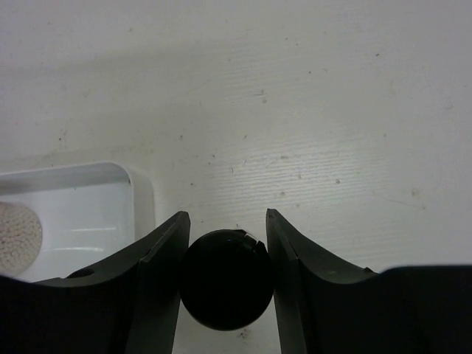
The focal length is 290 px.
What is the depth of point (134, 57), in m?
0.253
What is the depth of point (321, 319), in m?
0.056
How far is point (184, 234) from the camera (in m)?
0.131
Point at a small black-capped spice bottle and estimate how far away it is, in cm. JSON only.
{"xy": [226, 273], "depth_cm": 11.7}
